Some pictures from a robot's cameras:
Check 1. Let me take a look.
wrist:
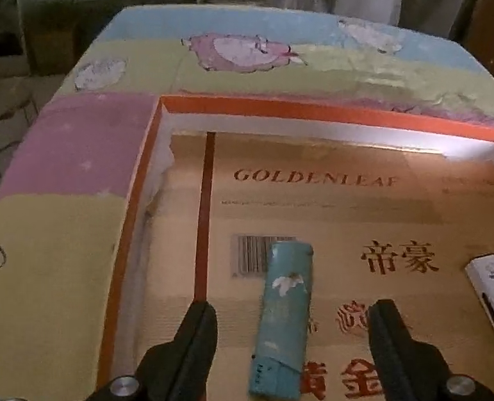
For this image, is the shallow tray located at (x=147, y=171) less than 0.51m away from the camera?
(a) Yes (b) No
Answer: a
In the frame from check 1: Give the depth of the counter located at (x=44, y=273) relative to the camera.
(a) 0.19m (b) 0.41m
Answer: a
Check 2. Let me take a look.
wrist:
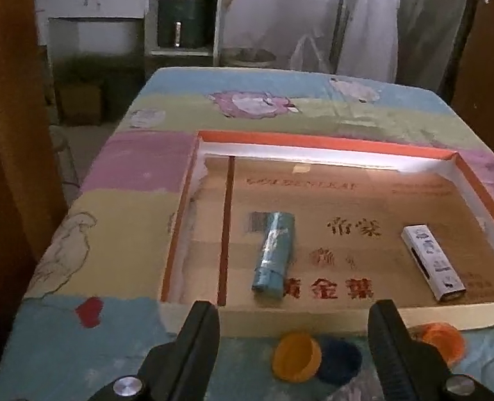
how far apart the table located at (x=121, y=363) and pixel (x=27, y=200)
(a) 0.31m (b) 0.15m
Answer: b
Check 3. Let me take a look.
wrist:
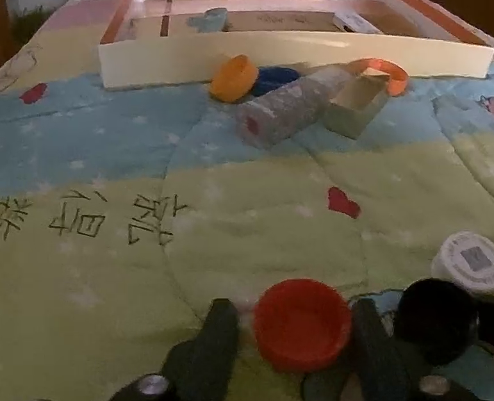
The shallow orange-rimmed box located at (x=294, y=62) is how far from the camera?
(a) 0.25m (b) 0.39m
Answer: a
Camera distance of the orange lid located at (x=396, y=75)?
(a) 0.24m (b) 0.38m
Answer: a
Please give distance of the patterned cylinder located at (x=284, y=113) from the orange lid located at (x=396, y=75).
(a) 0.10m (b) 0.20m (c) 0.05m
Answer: a
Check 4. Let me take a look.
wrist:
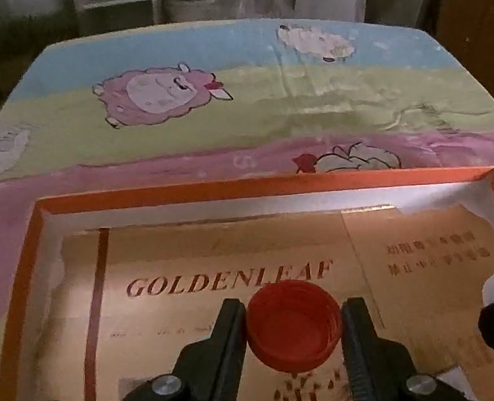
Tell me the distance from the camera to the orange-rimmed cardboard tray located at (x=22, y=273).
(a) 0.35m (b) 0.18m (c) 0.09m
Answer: b
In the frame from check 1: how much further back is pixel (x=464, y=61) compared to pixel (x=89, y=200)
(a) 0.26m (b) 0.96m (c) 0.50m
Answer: a
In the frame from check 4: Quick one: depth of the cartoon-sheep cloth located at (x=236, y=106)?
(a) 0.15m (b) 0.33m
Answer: b
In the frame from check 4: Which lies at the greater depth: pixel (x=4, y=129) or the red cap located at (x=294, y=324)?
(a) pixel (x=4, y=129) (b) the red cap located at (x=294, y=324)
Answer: a
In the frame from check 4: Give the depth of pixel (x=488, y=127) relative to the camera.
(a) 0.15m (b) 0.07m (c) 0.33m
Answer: c
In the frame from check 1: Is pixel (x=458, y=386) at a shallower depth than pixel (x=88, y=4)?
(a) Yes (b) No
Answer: a
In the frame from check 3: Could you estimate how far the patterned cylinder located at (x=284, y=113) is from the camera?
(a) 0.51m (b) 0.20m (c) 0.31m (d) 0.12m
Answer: b
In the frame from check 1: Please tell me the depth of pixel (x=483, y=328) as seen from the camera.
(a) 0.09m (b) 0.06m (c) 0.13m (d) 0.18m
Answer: d
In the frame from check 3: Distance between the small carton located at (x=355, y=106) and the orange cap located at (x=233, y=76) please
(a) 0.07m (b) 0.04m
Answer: a
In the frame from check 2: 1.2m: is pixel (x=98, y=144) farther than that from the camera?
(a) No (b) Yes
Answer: b
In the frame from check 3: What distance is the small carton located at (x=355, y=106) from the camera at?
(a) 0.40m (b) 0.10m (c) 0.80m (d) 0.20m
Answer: d
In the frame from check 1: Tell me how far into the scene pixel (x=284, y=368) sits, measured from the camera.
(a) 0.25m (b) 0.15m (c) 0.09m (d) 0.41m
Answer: b
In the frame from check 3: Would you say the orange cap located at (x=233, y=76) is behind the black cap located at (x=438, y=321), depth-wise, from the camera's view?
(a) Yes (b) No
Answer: a
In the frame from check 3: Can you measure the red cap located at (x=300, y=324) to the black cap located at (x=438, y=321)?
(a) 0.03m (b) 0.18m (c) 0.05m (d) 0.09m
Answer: c
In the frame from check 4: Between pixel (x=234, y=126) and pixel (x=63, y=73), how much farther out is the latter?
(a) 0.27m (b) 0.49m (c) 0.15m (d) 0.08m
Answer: d
